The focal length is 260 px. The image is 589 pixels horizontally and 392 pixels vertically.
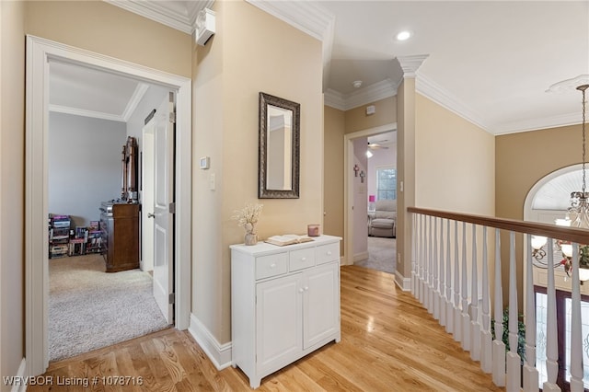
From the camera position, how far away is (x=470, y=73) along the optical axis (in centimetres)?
345

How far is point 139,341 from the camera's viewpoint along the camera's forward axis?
206 cm

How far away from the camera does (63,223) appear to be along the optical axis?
184 inches

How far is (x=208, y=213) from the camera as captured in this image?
1.94m

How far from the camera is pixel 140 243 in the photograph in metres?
3.94

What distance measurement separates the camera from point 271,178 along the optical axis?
6.63ft

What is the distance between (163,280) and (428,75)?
12.9 feet

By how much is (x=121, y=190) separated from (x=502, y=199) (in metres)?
7.90

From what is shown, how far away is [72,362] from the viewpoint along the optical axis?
1794 mm

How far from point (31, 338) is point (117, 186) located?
4373mm

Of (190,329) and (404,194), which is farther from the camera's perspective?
(404,194)

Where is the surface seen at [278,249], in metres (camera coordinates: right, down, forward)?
(-0.10, 0.34, 1.68)

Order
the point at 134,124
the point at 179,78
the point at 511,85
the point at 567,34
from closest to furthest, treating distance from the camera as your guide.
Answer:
the point at 179,78, the point at 567,34, the point at 511,85, the point at 134,124

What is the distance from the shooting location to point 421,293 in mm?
2828

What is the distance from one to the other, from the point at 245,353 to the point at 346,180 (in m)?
3.15

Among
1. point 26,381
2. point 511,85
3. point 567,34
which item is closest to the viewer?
point 26,381

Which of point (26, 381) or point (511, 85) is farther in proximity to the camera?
point (511, 85)

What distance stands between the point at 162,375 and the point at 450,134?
4630mm

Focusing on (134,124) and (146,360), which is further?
(134,124)

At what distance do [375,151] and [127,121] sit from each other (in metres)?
7.46

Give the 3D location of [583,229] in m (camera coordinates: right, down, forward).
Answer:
(1.21, 0.14, 1.11)

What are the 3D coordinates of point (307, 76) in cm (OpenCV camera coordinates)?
(12, -104, 229)

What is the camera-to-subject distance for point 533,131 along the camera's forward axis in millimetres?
5352
